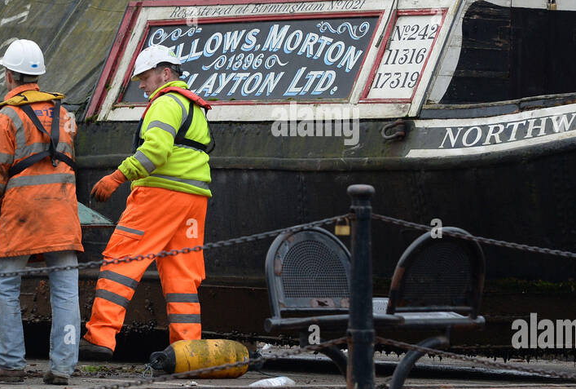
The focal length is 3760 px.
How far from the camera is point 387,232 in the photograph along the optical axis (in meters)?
21.4

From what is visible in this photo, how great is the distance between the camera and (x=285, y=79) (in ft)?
74.8

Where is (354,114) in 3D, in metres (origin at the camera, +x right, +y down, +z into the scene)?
(0.39, -0.47, 21.89)

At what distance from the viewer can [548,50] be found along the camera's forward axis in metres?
22.5

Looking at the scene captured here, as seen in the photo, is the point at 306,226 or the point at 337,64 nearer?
the point at 306,226

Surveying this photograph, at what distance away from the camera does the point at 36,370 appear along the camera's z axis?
21.3 meters

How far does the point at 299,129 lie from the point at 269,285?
5.52m

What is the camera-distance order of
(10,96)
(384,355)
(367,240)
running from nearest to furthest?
1. (367,240)
2. (10,96)
3. (384,355)

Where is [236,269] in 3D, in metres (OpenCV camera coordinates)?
(-0.31, 0.45, 22.74)

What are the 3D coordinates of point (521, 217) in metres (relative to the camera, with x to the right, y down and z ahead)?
(1.29, 0.13, 20.73)

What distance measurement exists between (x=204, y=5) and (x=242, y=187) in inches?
80.8

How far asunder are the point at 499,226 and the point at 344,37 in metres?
2.34

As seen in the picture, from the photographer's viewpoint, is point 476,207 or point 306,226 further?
point 476,207

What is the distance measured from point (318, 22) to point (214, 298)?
5.93 feet

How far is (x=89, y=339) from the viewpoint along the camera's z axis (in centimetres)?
2072

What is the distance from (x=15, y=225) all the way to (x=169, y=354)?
46.4 inches

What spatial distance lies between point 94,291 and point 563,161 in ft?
12.9

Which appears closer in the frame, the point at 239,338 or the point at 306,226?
the point at 306,226

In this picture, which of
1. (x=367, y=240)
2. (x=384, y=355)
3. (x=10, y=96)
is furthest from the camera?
(x=384, y=355)

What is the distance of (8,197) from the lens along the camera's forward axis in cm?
1981

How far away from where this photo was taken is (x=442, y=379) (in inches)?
899

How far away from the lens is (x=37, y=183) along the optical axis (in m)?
19.8

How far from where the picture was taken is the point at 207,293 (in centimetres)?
2298
